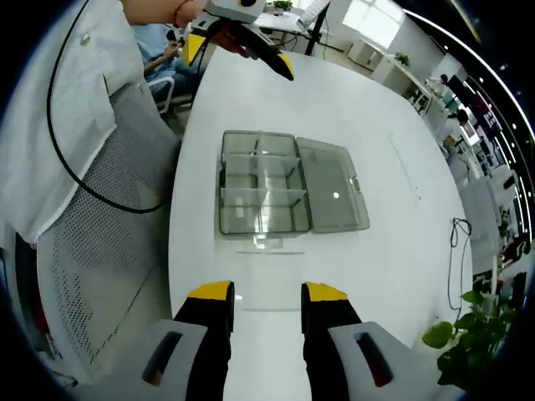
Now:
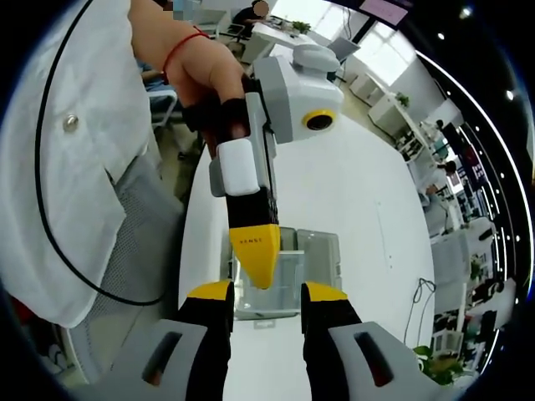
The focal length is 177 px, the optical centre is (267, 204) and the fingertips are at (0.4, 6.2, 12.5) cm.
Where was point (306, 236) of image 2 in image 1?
[310, 149]
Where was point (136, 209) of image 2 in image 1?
[126, 130]
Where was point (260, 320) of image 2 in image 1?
[266, 238]
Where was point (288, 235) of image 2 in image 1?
[288, 142]
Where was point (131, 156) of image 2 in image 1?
[124, 79]
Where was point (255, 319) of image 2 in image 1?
[260, 238]
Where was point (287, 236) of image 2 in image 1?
[287, 144]
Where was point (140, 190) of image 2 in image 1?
[132, 114]
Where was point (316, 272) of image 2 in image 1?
[330, 185]
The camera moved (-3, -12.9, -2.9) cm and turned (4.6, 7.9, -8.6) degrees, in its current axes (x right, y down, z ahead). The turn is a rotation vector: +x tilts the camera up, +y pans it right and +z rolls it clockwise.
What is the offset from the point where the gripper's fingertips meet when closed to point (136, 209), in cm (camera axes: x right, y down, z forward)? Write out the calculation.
Same point in image 1: (126, 130)
Lens distortion: too large to triangulate
Estimated depth ≈ 17.7 cm
Right of the camera ≈ -16.4 cm
Down from the camera ≈ 0.6 cm
From the fingertips = (right, down, depth) − fingertips = (-16.4, 0.6, 17.7) − (0.4, 6.2, 12.5) = (-16.8, -5.6, 5.2) cm
Between the fingers? no
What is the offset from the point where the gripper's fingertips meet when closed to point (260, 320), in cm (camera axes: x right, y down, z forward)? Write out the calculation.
Same point in image 1: (266, 238)
Lens distortion: too large to triangulate
Estimated depth ≈ 23.1 cm
Right of the camera ≈ -1.2 cm
Down from the camera ≈ 17.8 cm
From the fingertips = (right, down, depth) − fingertips = (-1.2, 17.8, 23.1) − (0.4, 6.2, 12.5) = (-1.6, 11.6, 10.6) cm
Between the fingers? no
